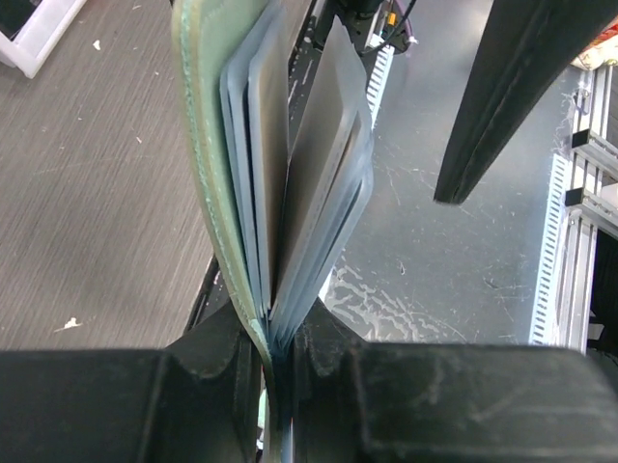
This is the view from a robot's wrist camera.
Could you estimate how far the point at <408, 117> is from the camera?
587mm
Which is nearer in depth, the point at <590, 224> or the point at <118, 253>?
The point at <118, 253>
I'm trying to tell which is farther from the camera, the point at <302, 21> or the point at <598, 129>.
The point at <598, 129>
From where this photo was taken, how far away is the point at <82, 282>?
372mm
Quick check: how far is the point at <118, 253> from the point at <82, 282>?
41mm
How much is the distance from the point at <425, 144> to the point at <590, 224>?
364mm
